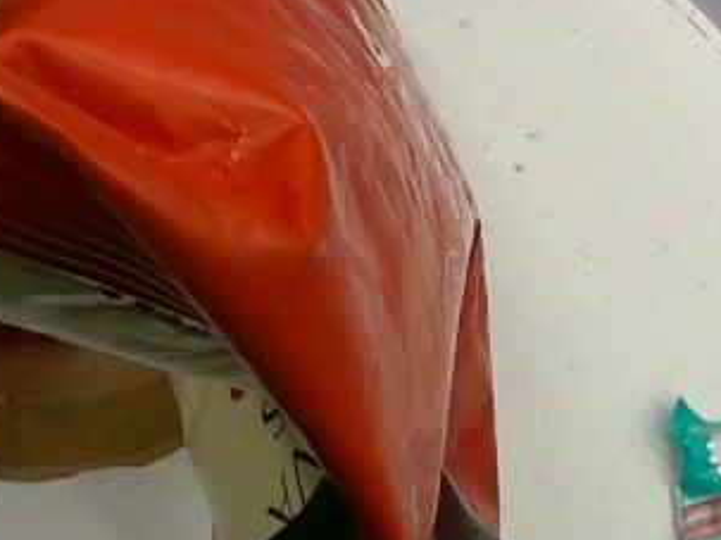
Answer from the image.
depth check: pixel (232,201) beyond pixel (577,438)? Answer yes or no. no
How far off is pixel (643,24) from whoever took this picture (cm)? Roughly is fine. Write numbers in words. sixty-seven centimetres
how far between pixel (679,224) and pixel (598,365)
Use cm. Roughly is fine. Write numbers in words. twelve centimetres
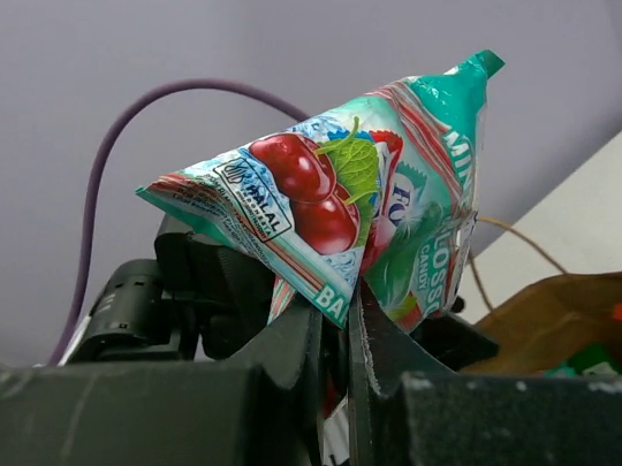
depth check: pixel (575,14) beyond pixel (418,353)? Answer yes or no. yes
How far off is pixel (169,167) from whoever took this picture (cm)? Roughly is fine. Write numbers in words. sixty-five centimetres
how far between pixel (54,89) and pixel (169,167)
Use cm. Roughly is fine. Write numbers in words. sixteen centimetres
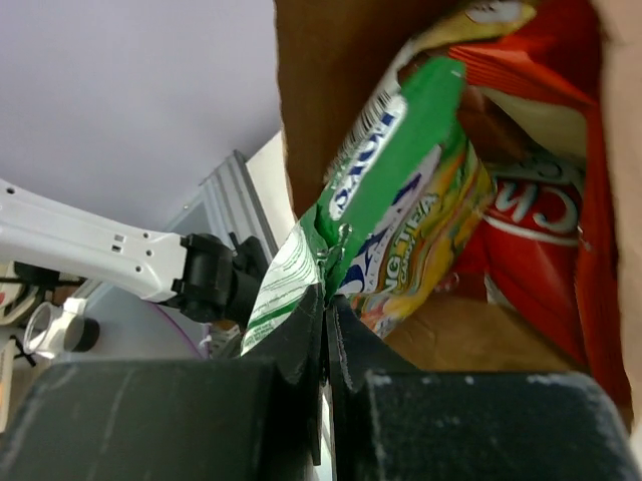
depth check: pixel (103,261) beyond pixel (341,248)? Answer yes or no. yes
How far off is pixel (118,83) from whoever took this picture (cm)? Roughly is fine. Write numbers in words. fifty-four centimetres
how far between pixel (103,261) and pixel (571,366)
Use cm. Roughly is fine. Write numbers in words. thirty-six centimetres
